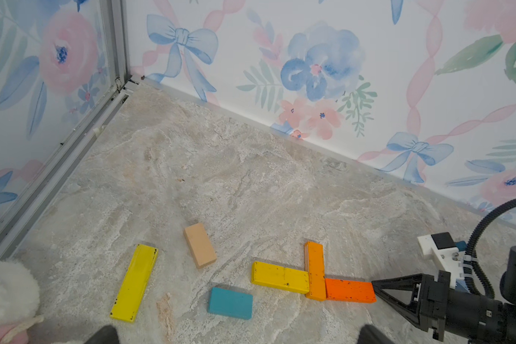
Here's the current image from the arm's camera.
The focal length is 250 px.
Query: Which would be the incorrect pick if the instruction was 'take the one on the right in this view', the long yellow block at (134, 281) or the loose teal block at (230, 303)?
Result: the long yellow block
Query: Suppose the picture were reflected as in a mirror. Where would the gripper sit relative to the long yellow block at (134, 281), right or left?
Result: left
